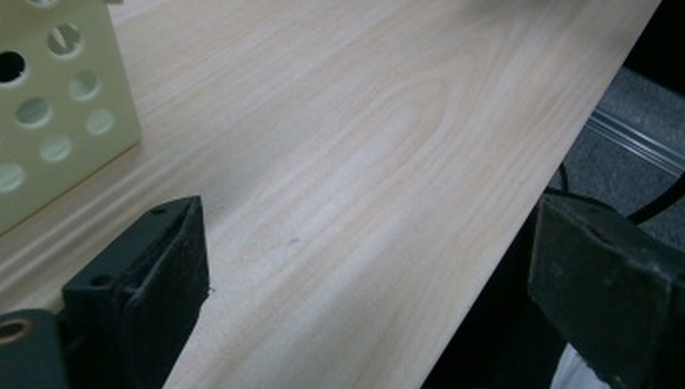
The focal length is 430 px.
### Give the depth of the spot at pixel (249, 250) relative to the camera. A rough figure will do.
142 millimetres

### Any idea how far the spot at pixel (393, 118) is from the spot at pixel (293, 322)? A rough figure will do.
97 millimetres

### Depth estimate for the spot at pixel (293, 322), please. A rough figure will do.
132 millimetres

